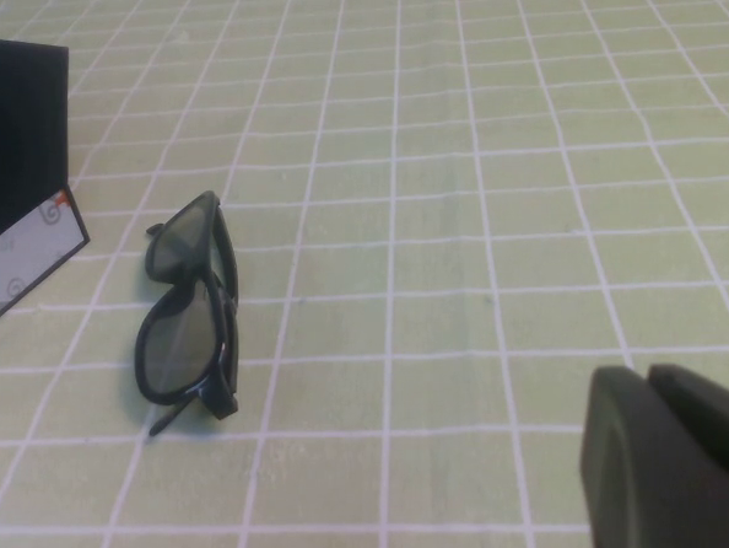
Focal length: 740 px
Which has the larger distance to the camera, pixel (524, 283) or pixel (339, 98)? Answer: Comparing pixel (339, 98) and pixel (524, 283), the more distant object is pixel (339, 98).
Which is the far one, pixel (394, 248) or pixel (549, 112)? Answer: Comparing pixel (394, 248) with pixel (549, 112), the object at greater depth is pixel (549, 112).
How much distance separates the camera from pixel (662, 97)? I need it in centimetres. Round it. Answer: In this image, the depth of pixel (662, 97) is roughly 48 centimeters.
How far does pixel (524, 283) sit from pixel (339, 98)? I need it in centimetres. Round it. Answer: The actual distance between pixel (339, 98) and pixel (524, 283) is close to 24 centimeters.
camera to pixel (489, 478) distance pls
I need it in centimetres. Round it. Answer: The camera sees pixel (489, 478) at a depth of 27 centimeters.
